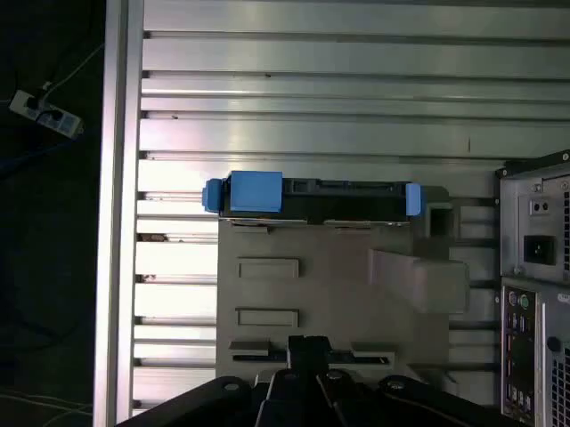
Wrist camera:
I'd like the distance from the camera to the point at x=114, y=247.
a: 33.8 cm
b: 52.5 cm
a: 33.8 cm
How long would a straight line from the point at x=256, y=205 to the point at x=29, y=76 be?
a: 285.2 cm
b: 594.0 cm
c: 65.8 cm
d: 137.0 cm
d: 137.0 cm
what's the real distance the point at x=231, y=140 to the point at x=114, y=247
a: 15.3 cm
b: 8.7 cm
a: 15.3 cm
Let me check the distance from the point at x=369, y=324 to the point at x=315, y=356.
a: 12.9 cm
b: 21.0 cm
b: 21.0 cm
